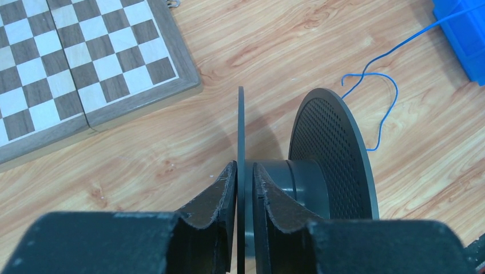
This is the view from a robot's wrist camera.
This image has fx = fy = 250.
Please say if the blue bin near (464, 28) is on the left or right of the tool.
Right.

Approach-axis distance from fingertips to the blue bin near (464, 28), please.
0.241 metres.

